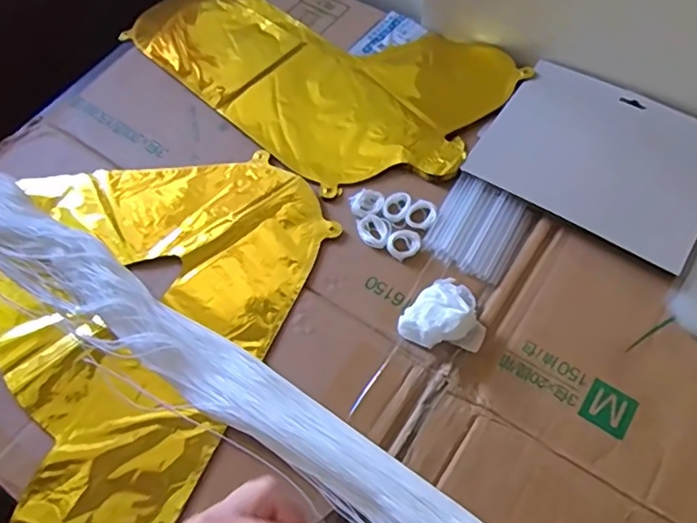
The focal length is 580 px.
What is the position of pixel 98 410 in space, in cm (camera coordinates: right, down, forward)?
(-19.4, 11.5, 44.8)

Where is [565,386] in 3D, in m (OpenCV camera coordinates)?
(0.161, 0.092, 0.432)

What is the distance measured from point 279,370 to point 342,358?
1.96 inches

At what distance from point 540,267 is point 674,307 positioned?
0.342 feet

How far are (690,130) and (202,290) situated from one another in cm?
45.6

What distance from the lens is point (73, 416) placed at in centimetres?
44.3

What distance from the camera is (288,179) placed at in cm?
52.8

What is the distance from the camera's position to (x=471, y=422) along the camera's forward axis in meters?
0.423

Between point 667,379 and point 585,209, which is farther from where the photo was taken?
point 585,209

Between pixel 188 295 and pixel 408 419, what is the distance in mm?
203

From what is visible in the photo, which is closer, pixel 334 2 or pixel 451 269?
pixel 451 269

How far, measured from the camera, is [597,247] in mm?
489

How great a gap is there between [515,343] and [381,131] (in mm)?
235

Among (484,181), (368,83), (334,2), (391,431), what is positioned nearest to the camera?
(391,431)

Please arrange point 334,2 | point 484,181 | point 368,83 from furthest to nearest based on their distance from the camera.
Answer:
point 334,2 > point 368,83 > point 484,181

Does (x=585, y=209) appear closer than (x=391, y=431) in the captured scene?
No

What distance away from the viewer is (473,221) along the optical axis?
0.502 metres

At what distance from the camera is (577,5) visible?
0.634 metres

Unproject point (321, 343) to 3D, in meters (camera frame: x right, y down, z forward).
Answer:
(-0.022, 0.065, 0.458)

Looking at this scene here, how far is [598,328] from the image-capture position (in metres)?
0.454

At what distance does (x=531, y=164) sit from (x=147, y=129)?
373 millimetres

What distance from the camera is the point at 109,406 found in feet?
1.476

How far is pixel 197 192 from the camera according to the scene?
52.6 centimetres
